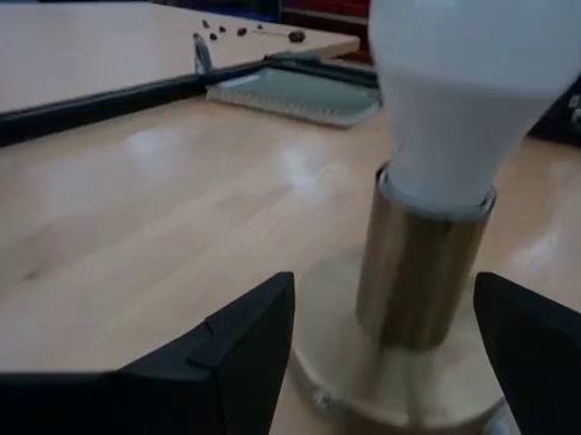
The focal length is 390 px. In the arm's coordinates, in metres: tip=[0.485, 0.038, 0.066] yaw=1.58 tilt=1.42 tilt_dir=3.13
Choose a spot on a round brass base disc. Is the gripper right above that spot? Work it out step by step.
Round brass base disc: at (393, 381)
Spot straight below the gripper: (357, 404)
Gap right in the image ≈ 0.013 m
Gap up in the image ≈ 0.009 m
Image right, in the arm's axes = (cos(yaw), sin(yaw)) = (cos(1.58), sin(1.58)) = (-0.009, 1.000)
Image up, in the arm's axes = (-sin(yaw), cos(yaw)) = (-1.000, -0.009)
Move = gap right * image right + gap up * image up = 0.013 * (-0.009, 1.000) + 0.009 * (-1.000, -0.009) = (-0.009, 0.013) m
New position = tip + move = (0.485, 0.038) + (-0.009, 0.013) = (0.476, 0.051) m
Distance to move = sqrt((-0.009)^2 + 0.013^2) = 0.016 m
Lined up (within 0.02 m)? 0.016 < 0.02, so yes
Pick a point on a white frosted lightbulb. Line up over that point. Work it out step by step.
White frosted lightbulb: at (478, 85)
Spot straight below the gripper: (357, 404)
Gap right in the image ≈ 0.014 m
Gap up in the image ≈ 0.010 m
Image right, in the arm's axes = (cos(yaw), sin(yaw)) = (cos(1.58), sin(1.58)) = (-0.009, 1.000)
Image up, in the arm's axes = (-sin(yaw), cos(yaw)) = (-1.000, -0.009)
Move = gap right * image right + gap up * image up = 0.014 * (-0.009, 1.000) + 0.010 * (-1.000, -0.009) = (-0.010, 0.014) m
New position = tip + move = (0.485, 0.038) + (-0.010, 0.014) = (0.475, 0.052) m
Distance to move = sqrt((-0.010)^2 + 0.014^2) = 0.017 m
Lined up before the move (within 0.02 m)? 0.017 < 0.02, so yes
